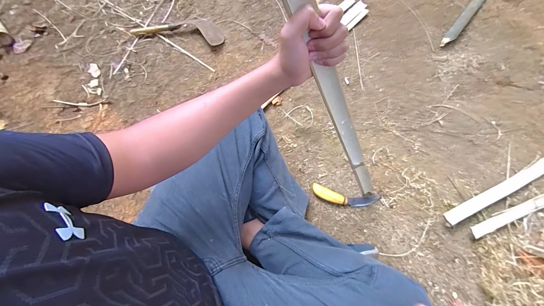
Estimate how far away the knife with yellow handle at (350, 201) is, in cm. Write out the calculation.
Endpoints: (311, 186), (380, 198)
Actual size: about 21.3 cm
Size in pixels = sqrt((380 - 311)^2 + (198 - 186)^2) = 70 px
Focal length: about 240 px
Distance = focal length * actual size / size in pixels = 240 * 21.3 / 70 = 73.0 cm
